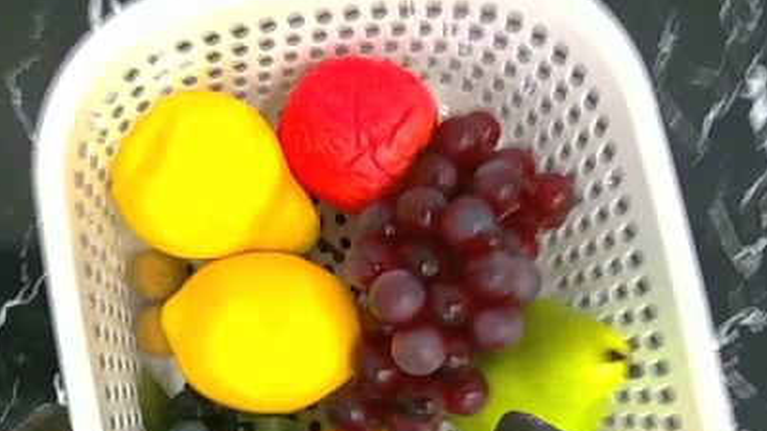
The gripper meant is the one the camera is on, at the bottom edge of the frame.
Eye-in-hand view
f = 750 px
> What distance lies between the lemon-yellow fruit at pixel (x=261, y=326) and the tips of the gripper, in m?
About 0.143 m from the lemon-yellow fruit at pixel (x=261, y=326).
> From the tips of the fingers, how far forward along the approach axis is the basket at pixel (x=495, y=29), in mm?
Approximately 219 mm.
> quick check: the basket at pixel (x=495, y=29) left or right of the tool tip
I'm going with right.
